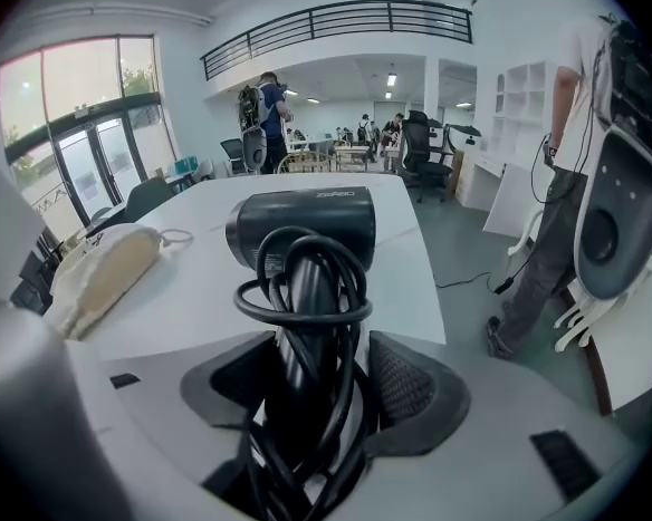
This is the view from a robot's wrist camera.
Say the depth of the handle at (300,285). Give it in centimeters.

Looks like 10.0 cm.

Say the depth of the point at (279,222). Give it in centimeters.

Looks like 11.2 cm.

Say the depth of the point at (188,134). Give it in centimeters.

Looks like 286.1 cm.

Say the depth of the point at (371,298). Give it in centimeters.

Looks like 13.8 cm.

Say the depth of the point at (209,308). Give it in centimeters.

Looks like 13.5 cm.

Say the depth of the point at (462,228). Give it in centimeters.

Looks like 150.3 cm.

